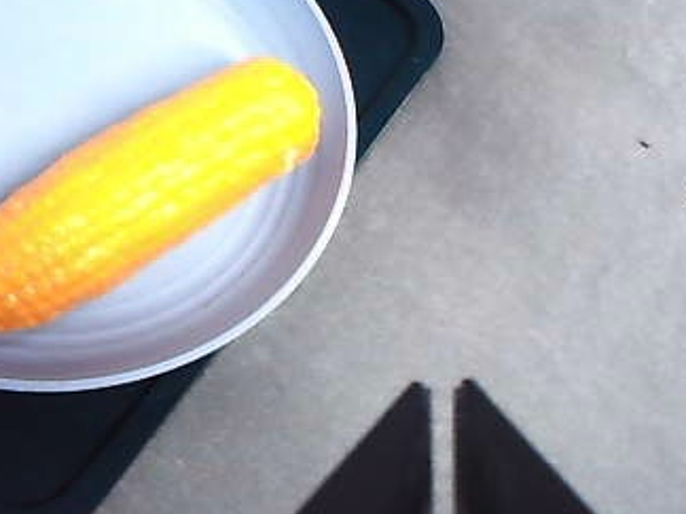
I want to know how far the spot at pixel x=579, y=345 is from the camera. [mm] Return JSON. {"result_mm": 394}
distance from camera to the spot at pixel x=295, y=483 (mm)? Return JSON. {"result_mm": 347}
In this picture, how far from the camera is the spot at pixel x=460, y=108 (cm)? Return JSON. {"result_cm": 41.8}
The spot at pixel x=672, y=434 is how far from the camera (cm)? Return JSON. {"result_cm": 39.1}
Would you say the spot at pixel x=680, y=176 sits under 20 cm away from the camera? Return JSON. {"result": false}
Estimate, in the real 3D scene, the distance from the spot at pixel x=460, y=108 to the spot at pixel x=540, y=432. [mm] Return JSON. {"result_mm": 142}
